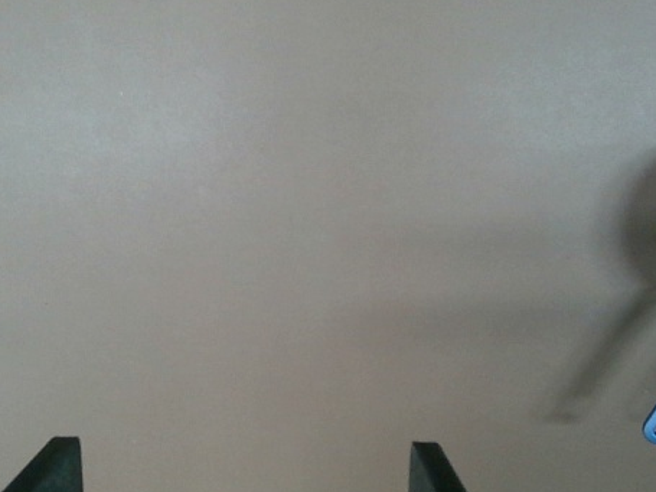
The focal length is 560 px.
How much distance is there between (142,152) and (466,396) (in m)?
0.466

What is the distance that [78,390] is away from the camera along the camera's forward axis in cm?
64.0

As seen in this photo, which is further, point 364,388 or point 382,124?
point 364,388

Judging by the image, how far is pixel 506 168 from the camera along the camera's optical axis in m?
0.632

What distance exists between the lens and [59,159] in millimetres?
603

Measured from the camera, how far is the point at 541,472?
0.684 meters

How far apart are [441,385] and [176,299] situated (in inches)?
12.81

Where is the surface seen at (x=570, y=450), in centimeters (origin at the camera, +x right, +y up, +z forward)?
(28.8, -24.5, 68.1)

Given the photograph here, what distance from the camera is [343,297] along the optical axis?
0.642m

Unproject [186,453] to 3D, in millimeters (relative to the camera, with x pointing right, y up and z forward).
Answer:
(-172, -252, 657)

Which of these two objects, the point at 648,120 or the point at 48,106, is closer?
the point at 48,106

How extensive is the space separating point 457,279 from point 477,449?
210 mm

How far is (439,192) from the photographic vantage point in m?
0.631

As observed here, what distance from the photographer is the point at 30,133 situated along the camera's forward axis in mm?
597

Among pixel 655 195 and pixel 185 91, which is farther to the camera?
pixel 655 195

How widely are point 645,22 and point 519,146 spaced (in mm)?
177

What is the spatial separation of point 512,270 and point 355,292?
0.178m

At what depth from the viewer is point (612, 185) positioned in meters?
0.640

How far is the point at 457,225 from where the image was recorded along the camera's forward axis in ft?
2.091

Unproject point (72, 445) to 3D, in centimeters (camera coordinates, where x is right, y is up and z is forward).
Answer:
(-6.7, -5.2, 13.9)

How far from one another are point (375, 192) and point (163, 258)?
25.0cm
